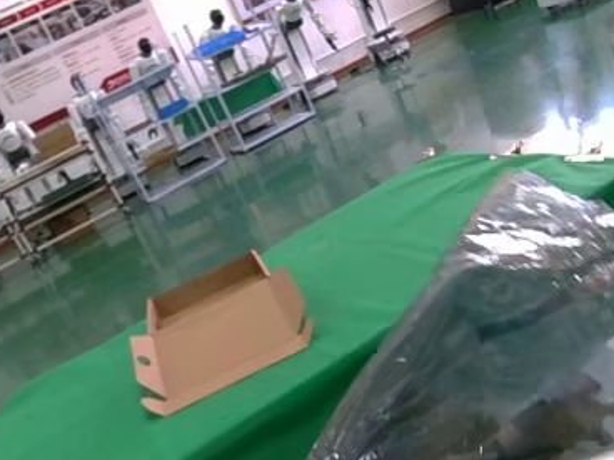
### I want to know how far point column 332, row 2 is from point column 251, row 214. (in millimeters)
Straight line: 4791 millimeters.

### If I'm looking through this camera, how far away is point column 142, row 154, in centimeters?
Depth: 745.4 centimeters.

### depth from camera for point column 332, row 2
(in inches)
Estimated at 343.7 inches.

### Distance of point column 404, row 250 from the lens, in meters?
Looks like 1.164 meters.

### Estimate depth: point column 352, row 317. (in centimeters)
The depth is 100.9 centimeters.

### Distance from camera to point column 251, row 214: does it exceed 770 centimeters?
Nope.

